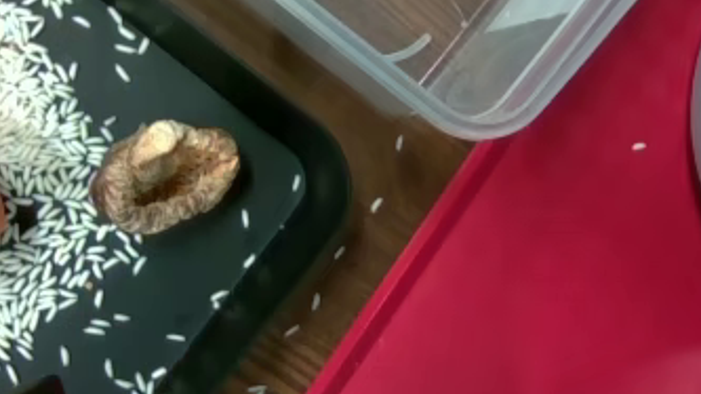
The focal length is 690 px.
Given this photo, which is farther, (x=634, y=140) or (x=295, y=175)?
(x=634, y=140)

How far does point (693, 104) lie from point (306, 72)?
163mm

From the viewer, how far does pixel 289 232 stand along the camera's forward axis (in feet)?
0.832

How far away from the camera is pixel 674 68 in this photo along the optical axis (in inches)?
10.90

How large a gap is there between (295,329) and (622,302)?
135 mm

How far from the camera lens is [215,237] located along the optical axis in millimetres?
251

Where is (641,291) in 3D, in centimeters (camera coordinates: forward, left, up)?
(28.0, -12.3, -4.0)

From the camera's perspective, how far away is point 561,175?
0.888ft

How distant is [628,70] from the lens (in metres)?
0.273

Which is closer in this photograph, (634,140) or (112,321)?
(112,321)

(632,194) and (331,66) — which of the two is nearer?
(331,66)

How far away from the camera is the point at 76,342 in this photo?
24.5 centimetres

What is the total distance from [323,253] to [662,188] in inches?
5.76

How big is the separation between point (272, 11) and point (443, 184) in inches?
3.58

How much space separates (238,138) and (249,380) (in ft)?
0.292

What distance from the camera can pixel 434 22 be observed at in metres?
0.262

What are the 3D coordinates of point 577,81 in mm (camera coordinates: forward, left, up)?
(270, -93, 47)

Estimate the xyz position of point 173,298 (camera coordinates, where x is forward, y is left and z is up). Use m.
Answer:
(0.250, 0.062, -0.036)

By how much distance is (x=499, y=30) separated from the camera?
227 mm

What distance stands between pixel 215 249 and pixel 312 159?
0.047 m

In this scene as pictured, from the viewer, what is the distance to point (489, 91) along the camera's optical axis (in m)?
0.183
